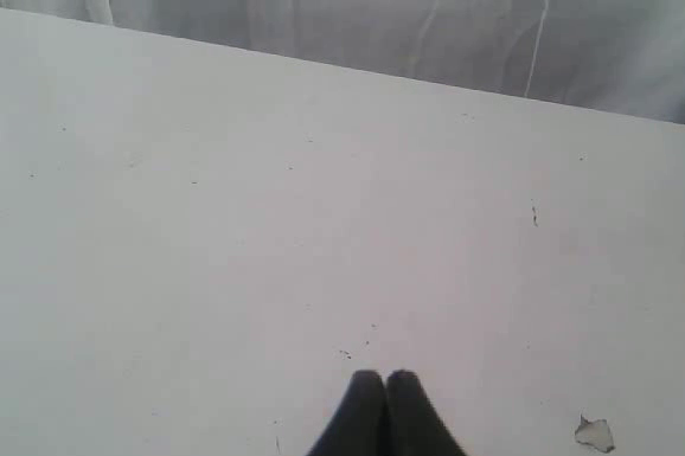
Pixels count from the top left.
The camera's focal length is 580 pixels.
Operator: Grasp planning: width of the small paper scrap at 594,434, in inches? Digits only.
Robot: 0.7
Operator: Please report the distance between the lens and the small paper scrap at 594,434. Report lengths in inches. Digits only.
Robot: 12.0
